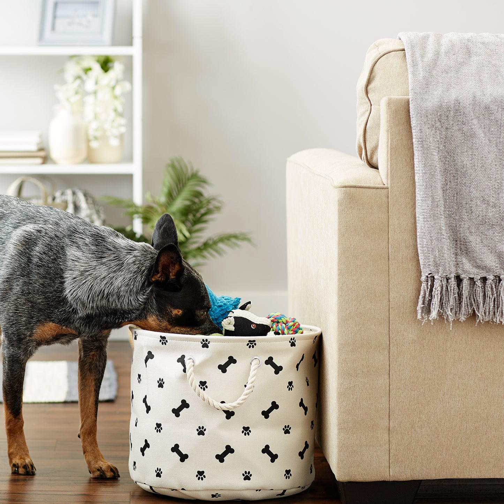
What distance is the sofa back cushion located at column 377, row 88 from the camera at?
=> The depth is 163.9 cm.
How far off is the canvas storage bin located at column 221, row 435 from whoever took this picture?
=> 165.0 cm.
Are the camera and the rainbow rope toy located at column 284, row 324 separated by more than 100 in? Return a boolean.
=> False
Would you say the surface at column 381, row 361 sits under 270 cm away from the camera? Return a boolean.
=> True
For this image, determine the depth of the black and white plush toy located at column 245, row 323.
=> It's about 173.4 cm away.
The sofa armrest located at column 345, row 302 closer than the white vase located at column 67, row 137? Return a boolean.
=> True
